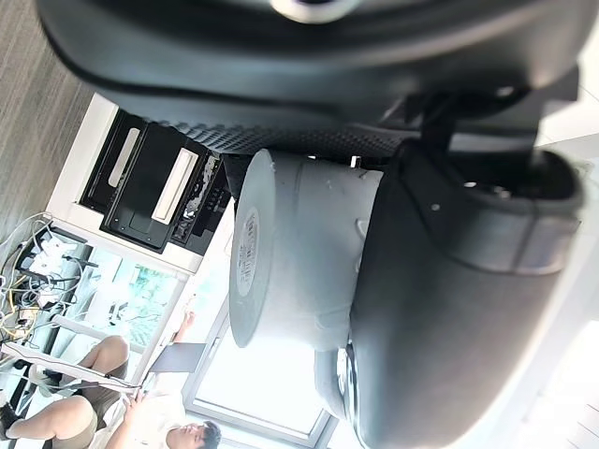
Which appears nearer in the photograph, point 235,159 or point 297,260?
point 297,260

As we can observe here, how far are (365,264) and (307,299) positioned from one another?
1.7cm

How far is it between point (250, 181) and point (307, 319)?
0.158 ft

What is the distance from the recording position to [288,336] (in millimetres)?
73

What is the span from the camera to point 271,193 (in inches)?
2.89

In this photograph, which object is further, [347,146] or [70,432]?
[70,432]

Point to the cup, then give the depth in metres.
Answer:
(290,253), 0.069 metres

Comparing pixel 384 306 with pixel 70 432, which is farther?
pixel 70 432

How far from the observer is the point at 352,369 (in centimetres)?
7.5

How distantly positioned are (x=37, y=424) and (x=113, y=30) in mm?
1769

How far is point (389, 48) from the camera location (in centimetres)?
4.1

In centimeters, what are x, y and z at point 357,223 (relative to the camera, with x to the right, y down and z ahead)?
(1.1, -0.4, 7.4)

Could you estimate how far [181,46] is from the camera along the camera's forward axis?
4.2cm

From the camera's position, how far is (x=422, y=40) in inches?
1.58

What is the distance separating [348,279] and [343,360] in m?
0.025

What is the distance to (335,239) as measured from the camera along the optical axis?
7.2cm

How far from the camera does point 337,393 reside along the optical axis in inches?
3.25

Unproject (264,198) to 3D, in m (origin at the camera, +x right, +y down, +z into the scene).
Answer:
(-0.014, -0.011, 0.078)
